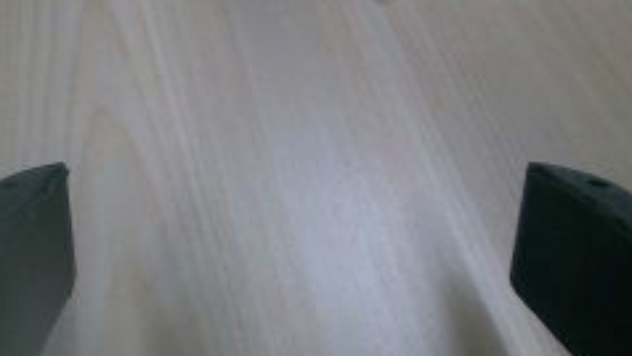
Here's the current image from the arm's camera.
pixel (54,57) z-depth ... 15 cm
point-to-point distance pixel (357,208)–pixel (179,163) ... 4 cm
pixel (357,208) depth estimate ... 13 cm
range to pixel (476,197) ... 13 cm
sensor-to-pixel (622,155) distance ... 14 cm
